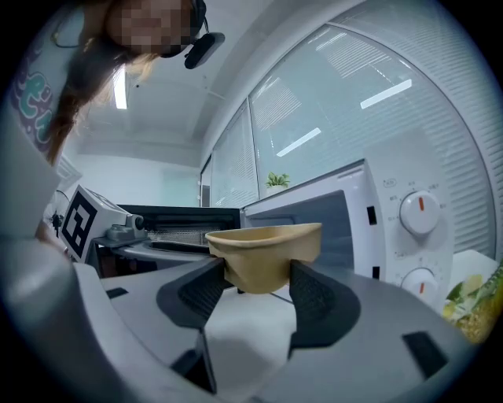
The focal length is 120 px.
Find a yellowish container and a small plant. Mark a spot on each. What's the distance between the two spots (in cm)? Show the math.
Yellowish container: pixel (257, 255), depth ≈ 8.4 cm
Small plant: pixel (273, 179), depth ≈ 35.1 cm
Gap in the image plane ≈ 11.9 cm
Depth gap = 35.1 − 8.4 = 26.7 cm
Total distance = √(gap in the image plane² + depth gap²) = √(11.9² + 26.7²) = 29.2 cm
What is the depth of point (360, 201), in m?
0.128
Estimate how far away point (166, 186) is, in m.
2.082
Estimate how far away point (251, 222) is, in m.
0.375
